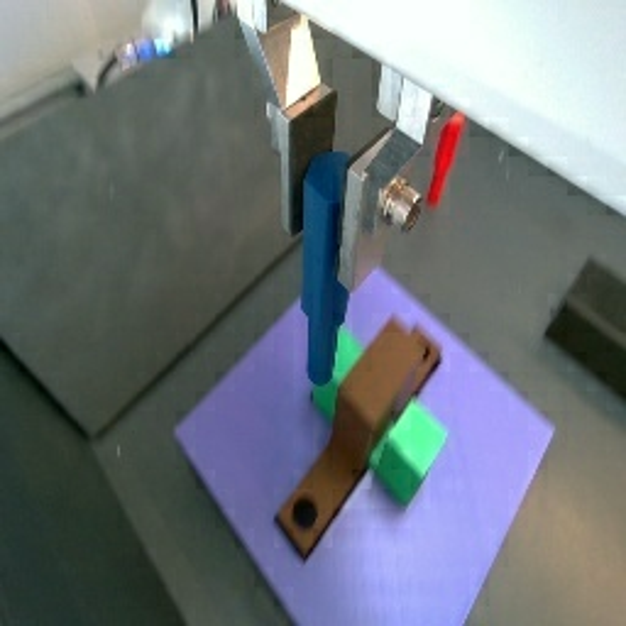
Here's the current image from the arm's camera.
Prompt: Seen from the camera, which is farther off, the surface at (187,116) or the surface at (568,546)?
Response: I'd go with the surface at (187,116).

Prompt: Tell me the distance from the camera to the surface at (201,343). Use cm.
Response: Its depth is about 42.1 cm.

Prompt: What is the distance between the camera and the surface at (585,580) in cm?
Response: Roughly 32.0 cm.

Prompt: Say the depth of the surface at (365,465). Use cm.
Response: The camera is 30.9 cm from the surface at (365,465).

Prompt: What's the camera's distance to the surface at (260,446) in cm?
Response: Around 31.4 cm.

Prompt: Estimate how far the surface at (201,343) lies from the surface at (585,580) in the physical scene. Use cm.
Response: Close to 39.2 cm.

